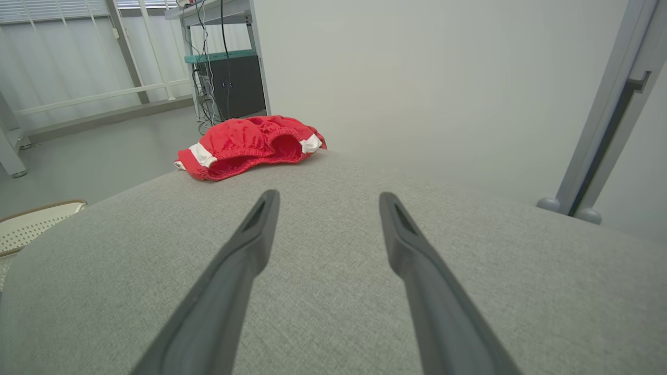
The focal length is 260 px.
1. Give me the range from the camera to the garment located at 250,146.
44.4cm
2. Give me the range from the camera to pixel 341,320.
19.0cm
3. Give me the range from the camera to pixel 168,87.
278.1cm
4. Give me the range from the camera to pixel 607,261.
22.9cm
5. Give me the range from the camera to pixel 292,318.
19.4cm
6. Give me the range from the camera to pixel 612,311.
18.1cm
